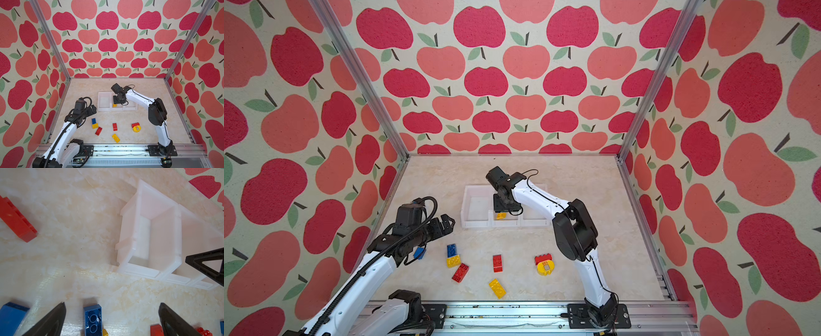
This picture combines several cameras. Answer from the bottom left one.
offset from gripper axis to the blue lego at (93, 321): 3cm left / 10cm down
required lateral move for the bins at (147, 235): Right
fingertip plane to the bins at (147, 235): 22cm
